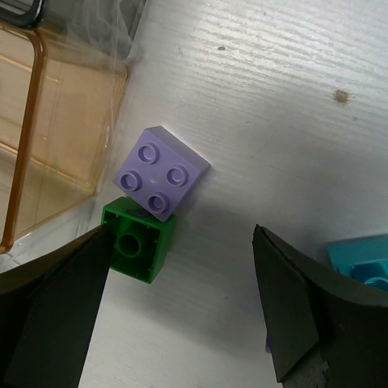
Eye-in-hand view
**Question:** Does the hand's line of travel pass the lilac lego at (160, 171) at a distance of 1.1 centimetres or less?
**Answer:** no

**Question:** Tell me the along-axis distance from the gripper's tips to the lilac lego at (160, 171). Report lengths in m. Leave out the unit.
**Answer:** 0.017

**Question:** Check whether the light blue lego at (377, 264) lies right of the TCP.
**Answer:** yes

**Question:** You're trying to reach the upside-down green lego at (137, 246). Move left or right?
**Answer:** left

